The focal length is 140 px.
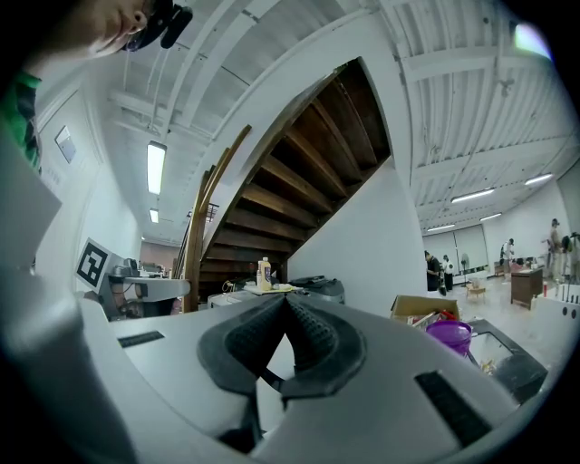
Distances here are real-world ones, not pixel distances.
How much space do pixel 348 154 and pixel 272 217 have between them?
1043mm

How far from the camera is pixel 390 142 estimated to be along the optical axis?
1141mm

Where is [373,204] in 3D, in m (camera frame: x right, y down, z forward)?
(1.051, -0.290, 1.493)

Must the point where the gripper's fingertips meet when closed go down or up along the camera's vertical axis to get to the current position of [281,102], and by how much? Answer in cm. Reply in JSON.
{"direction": "up", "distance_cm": 99.2}

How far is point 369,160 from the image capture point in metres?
1.408

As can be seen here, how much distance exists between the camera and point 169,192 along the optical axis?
90.22 inches

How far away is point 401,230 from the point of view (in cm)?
127.0

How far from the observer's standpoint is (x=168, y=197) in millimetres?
2449

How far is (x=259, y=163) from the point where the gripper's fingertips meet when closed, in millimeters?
953

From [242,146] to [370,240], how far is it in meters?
1.739

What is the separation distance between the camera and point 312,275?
183.3cm

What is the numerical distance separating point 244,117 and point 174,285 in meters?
1.265

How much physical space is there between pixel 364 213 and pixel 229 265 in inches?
74.07

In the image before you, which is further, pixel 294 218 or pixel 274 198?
pixel 294 218

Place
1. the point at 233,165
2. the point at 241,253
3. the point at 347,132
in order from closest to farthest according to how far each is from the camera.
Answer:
the point at 347,132, the point at 233,165, the point at 241,253

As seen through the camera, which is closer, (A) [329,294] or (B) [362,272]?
(A) [329,294]

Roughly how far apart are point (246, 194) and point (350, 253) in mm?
1347

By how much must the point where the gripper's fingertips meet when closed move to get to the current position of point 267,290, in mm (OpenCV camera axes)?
(-119, 344, 713)

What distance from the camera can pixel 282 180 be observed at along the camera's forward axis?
1.083 meters

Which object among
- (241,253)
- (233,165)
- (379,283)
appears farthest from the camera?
(241,253)

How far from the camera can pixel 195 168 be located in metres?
1.783

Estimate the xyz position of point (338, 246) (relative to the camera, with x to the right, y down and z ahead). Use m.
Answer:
(0.651, 0.230, 1.680)

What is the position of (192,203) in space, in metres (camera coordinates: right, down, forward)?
(-2.086, -0.542, 2.628)

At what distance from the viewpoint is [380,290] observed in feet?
4.175

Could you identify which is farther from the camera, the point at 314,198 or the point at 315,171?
the point at 314,198

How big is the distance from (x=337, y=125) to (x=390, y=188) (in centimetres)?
99.2

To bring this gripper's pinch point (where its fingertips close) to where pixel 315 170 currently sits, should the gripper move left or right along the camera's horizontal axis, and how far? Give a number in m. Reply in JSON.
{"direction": "right", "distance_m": 0.270}
